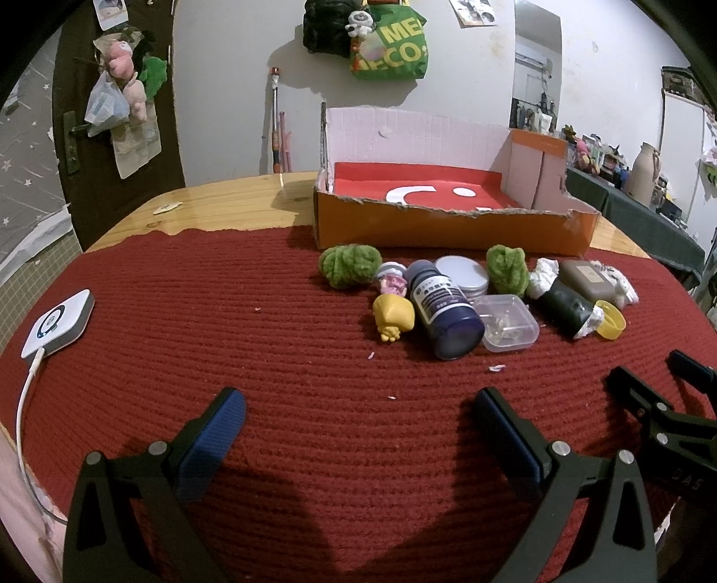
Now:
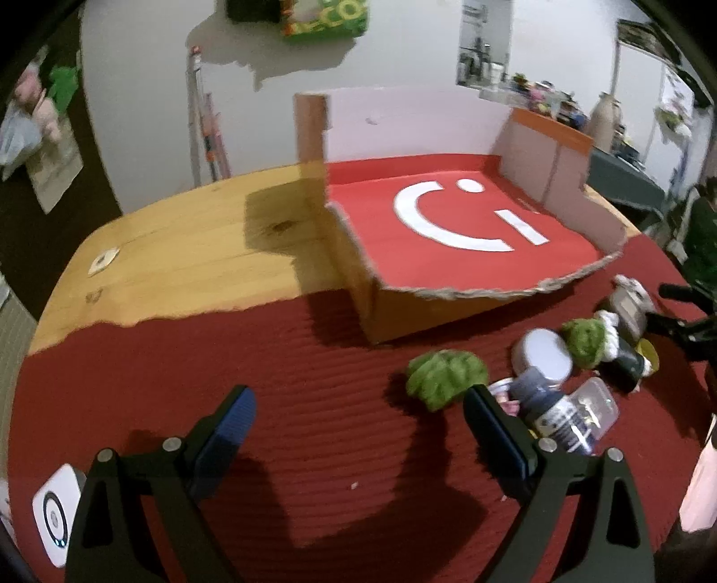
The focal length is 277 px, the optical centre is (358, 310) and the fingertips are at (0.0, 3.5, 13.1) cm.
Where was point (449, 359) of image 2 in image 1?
[348, 247]
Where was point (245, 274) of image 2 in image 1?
[260, 219]
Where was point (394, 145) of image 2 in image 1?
[400, 154]
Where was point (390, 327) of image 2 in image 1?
[331, 231]
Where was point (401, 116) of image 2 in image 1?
[407, 131]
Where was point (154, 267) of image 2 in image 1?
[200, 213]
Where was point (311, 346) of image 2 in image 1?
[280, 247]
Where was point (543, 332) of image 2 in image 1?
[466, 260]
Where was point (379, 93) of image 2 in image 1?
[392, 113]
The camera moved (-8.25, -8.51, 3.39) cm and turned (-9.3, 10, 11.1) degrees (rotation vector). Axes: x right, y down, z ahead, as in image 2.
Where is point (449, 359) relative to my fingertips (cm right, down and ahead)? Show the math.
Same point in image 1: (348, 247)
Lens distortion: small
Without the rotation = (348, 247) rotated by (9.3, -10, -11.1) degrees = (279, 204)
Shift in x = 279 − 449 = -170 px
Pixels from centre = 279 − 358 = -79 px
Depth = (focal length × move right − pixels from centre × move ahead) / shift = (277 × (-8.25) − (-79) × 3.39) / (-170) = (-2285.25 − (-267.81)) / (-170) = -2017.44 / (-170) = 11.9 cm
Right of the camera ≈ 4.1 cm
Down from the camera ≈ 2.2 cm
Offset = (right, down, depth) − fingertips = (4.1, 2.2, 11.9) − (0.0, 3.5, 13.1) = (4.1, -1.3, -1.2) cm
Between the fingers? maybe
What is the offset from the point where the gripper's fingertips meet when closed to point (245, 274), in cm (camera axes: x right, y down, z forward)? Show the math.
Same point in image 1: (260, 219)
Lens distortion: too large to triangulate
Depth by eye ≈ 19.2 cm
Right of the camera ≈ -8.4 cm
Down from the camera ≈ -2.7 cm
Offset = (right, down, depth) − fingertips = (-8.4, -2.7, 19.2) − (0.0, 3.5, 13.1) = (-8.4, -6.2, 6.1) cm
Between the fingers? no
